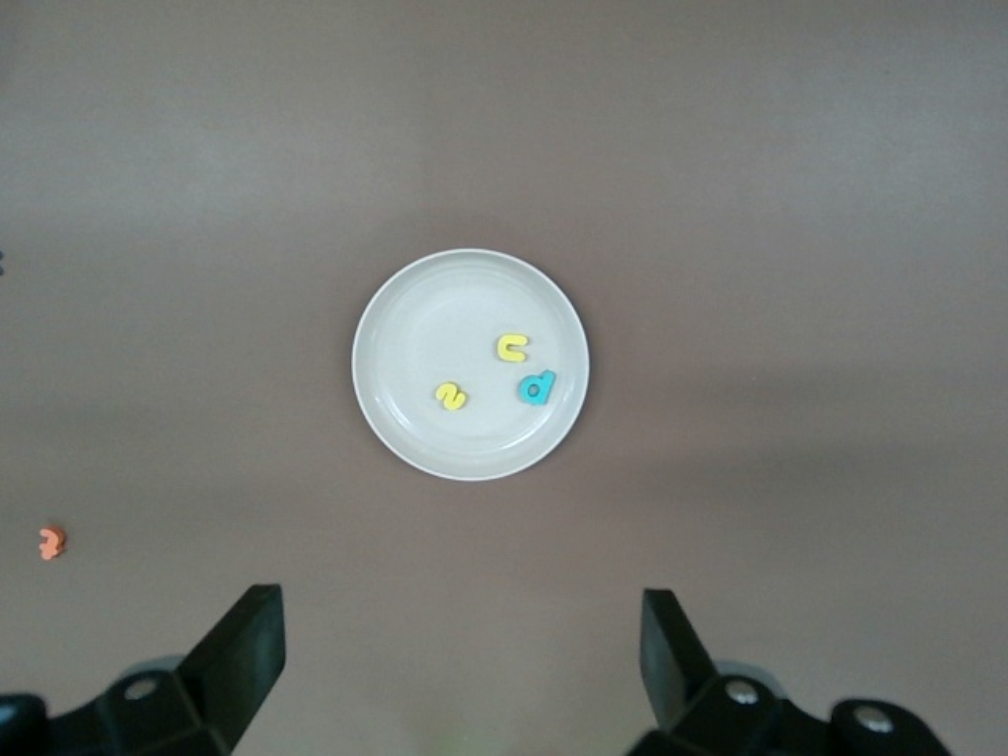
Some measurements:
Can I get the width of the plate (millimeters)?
199 millimetres.
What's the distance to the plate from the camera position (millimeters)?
528 millimetres.
